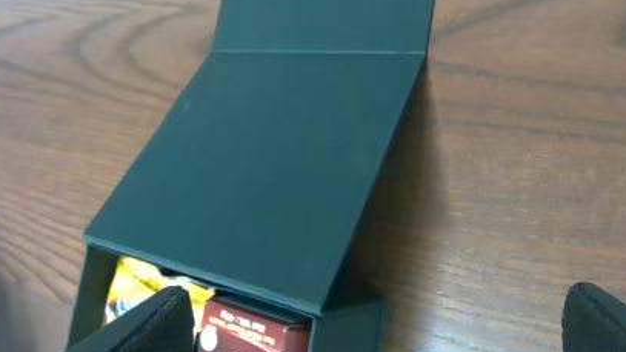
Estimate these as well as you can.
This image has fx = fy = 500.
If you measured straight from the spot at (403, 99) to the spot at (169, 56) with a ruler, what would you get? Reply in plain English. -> It's about 25.5 cm.
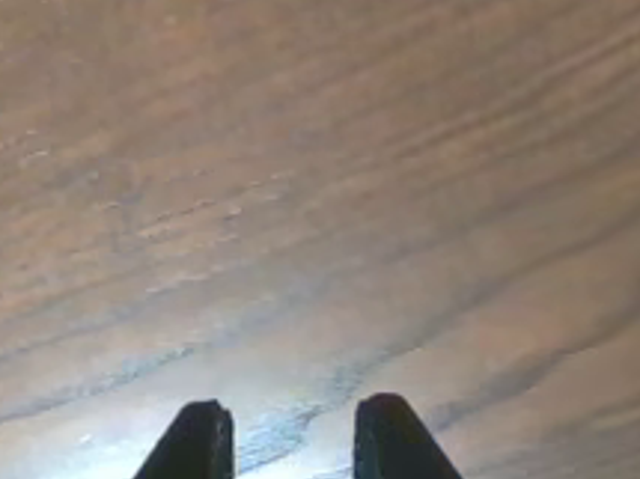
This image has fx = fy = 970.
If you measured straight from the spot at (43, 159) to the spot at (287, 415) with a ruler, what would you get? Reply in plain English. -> It's about 10.2 cm.
